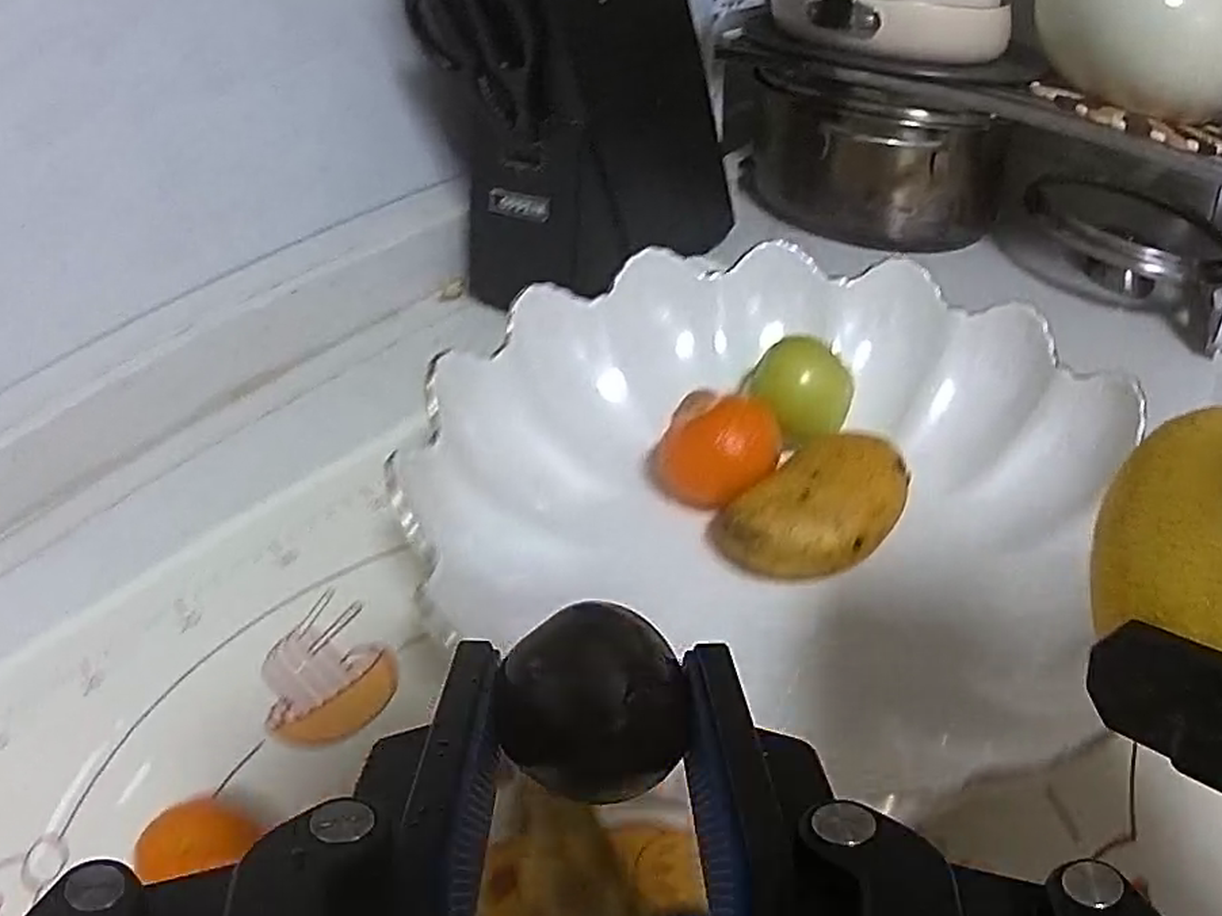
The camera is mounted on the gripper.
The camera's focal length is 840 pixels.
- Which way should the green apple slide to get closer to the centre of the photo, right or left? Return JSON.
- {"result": "left"}
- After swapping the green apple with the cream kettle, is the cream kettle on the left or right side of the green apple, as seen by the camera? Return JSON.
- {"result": "left"}
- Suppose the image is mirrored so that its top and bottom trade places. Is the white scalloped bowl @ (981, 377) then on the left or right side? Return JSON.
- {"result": "right"}
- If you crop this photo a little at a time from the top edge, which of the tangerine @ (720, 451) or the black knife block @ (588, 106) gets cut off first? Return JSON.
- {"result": "the black knife block"}
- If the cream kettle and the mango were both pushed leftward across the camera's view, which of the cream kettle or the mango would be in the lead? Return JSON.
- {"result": "the mango"}
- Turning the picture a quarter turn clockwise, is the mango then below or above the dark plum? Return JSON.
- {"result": "below"}
